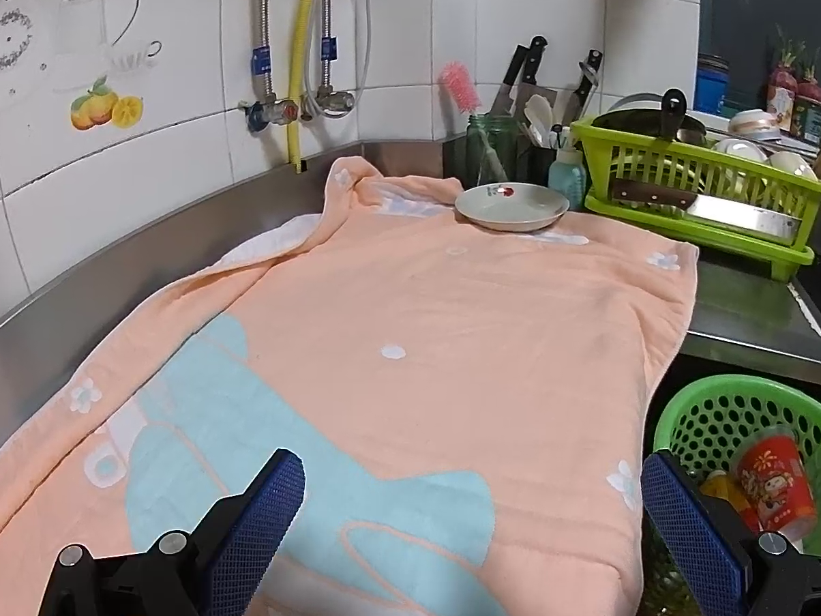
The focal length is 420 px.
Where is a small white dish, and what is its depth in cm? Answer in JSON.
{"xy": [512, 207], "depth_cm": 67.7}
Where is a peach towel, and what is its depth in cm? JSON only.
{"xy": [401, 372], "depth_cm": 34.6}
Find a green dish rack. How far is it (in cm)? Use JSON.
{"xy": [702, 195], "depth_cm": 50.8}
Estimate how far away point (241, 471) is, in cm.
25.0
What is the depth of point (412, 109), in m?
0.682
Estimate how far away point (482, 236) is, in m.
0.589
